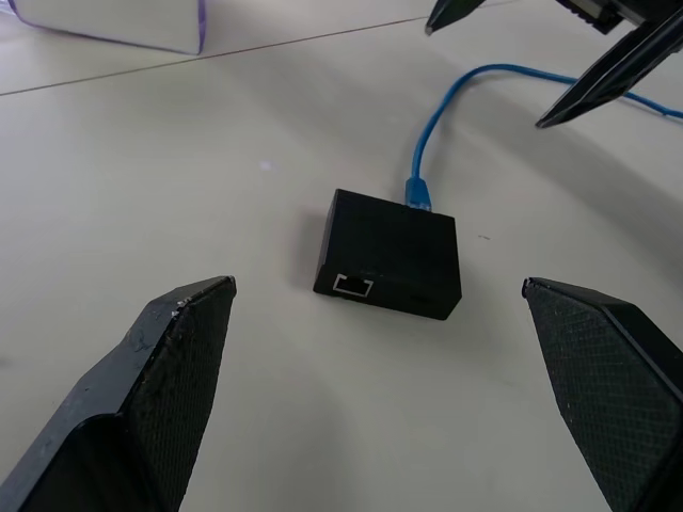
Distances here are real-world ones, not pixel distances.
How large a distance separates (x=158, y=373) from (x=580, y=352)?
75mm

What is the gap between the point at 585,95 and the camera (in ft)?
0.495

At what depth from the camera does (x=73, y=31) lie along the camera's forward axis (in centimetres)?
21.3

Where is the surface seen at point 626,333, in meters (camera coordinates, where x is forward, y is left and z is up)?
(0.068, -0.047, -0.012)

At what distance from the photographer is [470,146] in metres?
0.257

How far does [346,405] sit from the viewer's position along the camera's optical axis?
0.142 metres

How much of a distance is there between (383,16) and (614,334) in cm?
33.8

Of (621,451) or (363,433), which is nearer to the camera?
(621,451)

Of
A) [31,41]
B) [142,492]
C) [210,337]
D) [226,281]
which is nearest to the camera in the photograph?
[142,492]

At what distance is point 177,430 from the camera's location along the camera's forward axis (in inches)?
2.71

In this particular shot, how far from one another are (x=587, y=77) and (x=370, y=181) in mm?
104

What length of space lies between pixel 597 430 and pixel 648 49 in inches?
5.42

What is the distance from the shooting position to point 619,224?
253 mm

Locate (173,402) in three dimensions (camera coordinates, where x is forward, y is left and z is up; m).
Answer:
(0.067, 0.027, -0.023)

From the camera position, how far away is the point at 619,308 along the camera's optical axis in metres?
0.074

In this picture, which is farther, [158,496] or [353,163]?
[353,163]

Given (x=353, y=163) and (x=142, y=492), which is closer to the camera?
(x=142, y=492)

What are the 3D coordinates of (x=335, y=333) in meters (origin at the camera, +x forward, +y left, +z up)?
(0.159, 0.002, -0.028)

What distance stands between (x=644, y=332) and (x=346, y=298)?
0.368 ft

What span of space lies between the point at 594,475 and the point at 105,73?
26.0cm

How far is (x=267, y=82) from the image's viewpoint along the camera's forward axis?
243 millimetres

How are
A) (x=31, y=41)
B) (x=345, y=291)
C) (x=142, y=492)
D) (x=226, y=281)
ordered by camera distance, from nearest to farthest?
(x=142, y=492)
(x=226, y=281)
(x=345, y=291)
(x=31, y=41)

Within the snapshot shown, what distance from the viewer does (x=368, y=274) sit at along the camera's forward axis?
0.518ft
